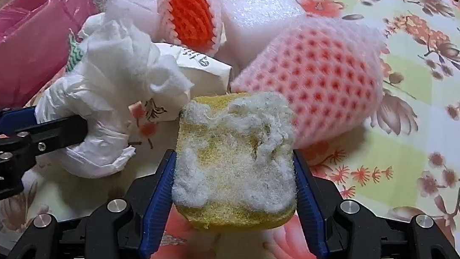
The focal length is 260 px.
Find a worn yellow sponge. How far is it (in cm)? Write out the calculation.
Pixel: (234, 171)
Endpoints: (176, 163), (291, 159)
Apparent size = sqrt((291 - 176)^2 + (163 - 159)^2) = 115 px
Physical size: about 5.0 cm
Depth = focal length * physical size / apparent size = 260 * 5.0 / 115 = 11.3 cm
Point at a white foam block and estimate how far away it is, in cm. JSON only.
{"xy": [255, 18], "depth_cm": 22.3}
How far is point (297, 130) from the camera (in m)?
0.160
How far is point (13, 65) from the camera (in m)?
0.253
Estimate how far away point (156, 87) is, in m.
0.162
